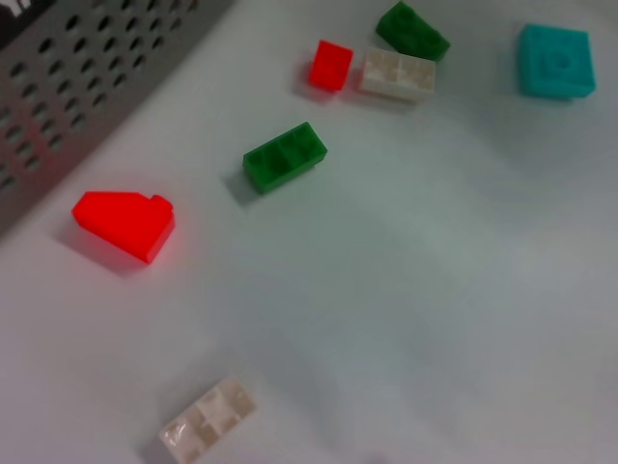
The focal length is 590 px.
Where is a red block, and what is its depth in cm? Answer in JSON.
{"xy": [136, 222], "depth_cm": 21.9}
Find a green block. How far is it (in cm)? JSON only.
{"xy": [296, 150], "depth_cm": 24.4}
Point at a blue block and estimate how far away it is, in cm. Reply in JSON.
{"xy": [556, 70], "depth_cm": 27.4}
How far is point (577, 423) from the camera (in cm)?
23.6
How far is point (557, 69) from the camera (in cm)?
27.4
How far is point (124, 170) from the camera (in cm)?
23.9
